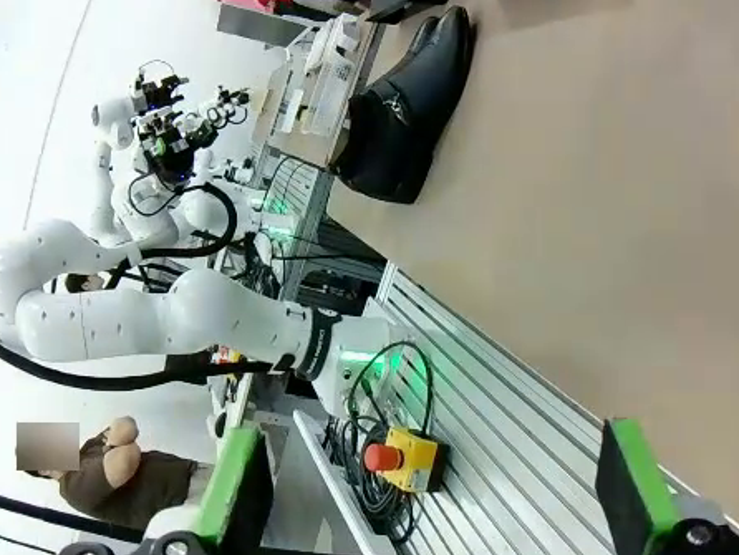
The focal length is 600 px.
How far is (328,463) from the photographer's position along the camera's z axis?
1092 millimetres

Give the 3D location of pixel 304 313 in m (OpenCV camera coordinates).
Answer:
(-0.113, 0.062, 1.026)

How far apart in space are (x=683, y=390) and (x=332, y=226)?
1.924m

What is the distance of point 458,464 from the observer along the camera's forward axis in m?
0.767

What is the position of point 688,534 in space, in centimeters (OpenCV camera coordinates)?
(5.7, 4.7, 9.1)

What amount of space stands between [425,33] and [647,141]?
0.483 meters

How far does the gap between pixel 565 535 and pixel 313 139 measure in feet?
6.116

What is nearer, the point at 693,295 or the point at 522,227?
the point at 693,295

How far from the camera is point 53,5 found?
423.1 cm

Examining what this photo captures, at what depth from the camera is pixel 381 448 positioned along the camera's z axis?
0.783 m

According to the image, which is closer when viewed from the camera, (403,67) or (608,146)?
(608,146)

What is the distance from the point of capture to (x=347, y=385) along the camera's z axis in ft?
3.343

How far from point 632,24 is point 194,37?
4.928m

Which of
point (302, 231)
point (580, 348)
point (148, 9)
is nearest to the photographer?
point (580, 348)

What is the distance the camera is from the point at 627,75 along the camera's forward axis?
0.429 m

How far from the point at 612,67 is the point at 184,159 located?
0.911 m

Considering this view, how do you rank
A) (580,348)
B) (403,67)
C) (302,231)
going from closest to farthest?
(580,348) → (403,67) → (302,231)

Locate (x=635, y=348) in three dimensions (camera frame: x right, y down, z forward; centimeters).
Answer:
(17.2, 4.7, 36.3)

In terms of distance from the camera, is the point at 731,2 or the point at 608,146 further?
the point at 608,146

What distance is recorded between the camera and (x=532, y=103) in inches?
21.91

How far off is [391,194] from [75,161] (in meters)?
4.573

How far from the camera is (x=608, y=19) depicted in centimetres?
46.4

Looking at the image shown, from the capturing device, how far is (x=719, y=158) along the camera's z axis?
326 mm
